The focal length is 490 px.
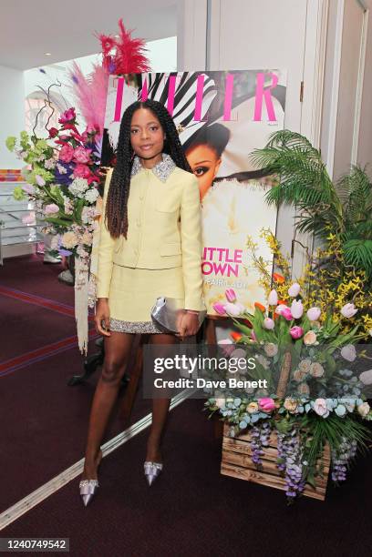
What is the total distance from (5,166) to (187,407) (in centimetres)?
528

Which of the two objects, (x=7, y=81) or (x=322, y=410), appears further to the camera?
(x=7, y=81)

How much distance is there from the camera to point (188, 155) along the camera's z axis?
2.29m

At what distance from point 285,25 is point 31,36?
4.09 metres

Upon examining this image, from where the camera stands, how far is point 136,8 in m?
4.61

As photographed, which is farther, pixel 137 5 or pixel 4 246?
pixel 4 246

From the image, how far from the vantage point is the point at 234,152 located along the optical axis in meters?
2.26

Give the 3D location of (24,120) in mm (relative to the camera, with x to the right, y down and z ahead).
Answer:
(-2362, -2309, 7207)

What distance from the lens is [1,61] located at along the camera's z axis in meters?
6.56

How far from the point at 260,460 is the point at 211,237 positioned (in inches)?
39.5

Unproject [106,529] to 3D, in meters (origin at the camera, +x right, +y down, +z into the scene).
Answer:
(-0.29, 0.93, 1.82)

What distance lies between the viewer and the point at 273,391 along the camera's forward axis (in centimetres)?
200

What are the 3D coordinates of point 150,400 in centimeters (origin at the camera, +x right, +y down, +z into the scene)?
(-21, 72, 290)

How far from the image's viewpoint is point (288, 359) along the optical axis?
1.92m

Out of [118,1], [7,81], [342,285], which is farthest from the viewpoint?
[7,81]

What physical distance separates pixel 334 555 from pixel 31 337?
9.23ft

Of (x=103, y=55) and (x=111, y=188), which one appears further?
(x=103, y=55)

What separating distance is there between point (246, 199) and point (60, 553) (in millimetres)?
1592

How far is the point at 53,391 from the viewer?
295 centimetres

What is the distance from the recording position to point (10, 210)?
267 inches

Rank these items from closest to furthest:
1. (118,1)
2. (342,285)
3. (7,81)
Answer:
1. (342,285)
2. (118,1)
3. (7,81)

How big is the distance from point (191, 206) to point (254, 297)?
0.65m

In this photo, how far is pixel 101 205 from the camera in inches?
92.4
